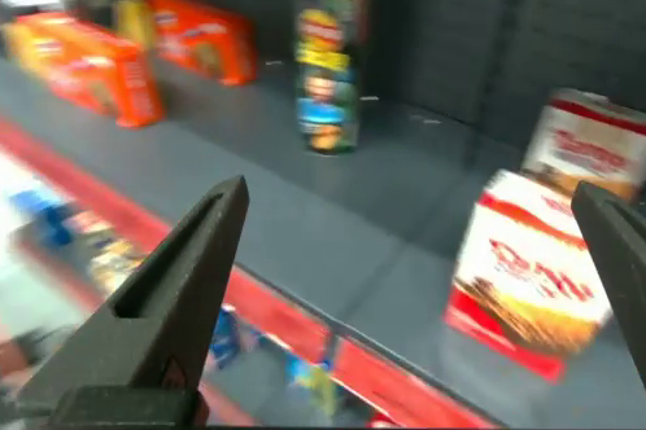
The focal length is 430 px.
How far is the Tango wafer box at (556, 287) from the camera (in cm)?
28.2
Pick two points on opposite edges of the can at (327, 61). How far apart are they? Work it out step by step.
Actual span: about 7.0 cm
Opposite edges: (297, 61), (361, 63)
Span in pixels = sqrt((361 - 297)^2 + (63 - 61)^2) = 64 px
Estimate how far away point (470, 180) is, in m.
0.526
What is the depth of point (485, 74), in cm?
48.5
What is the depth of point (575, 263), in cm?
27.3
